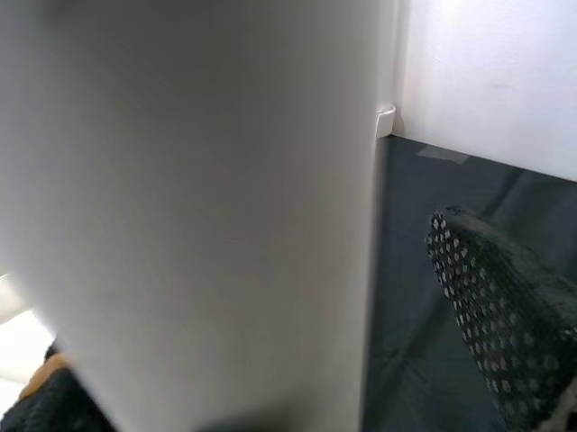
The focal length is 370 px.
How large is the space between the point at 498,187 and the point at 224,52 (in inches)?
14.46

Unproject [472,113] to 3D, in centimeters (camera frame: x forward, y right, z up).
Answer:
(43.8, 22.1, 12.1)

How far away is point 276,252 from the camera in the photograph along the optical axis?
0.068 m

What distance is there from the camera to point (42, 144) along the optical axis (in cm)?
4.3

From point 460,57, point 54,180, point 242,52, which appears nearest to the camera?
point 54,180

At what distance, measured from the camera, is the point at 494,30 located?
1.276 ft

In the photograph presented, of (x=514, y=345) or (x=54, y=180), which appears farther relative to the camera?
(x=514, y=345)

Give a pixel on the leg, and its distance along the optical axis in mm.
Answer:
[198, 207], 49 mm

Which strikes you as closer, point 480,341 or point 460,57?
point 480,341

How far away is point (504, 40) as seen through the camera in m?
0.387

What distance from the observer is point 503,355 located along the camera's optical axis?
67 mm

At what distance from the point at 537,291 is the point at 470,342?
0.073ft

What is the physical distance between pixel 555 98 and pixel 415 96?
0.151 metres

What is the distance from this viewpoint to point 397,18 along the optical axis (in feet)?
1.466

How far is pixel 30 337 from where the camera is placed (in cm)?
20.9

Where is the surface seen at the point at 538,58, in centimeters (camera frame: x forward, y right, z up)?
(37.4, 25.6, 16.1)

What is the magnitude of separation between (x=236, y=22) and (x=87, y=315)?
5.4 cm

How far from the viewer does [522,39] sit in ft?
1.235
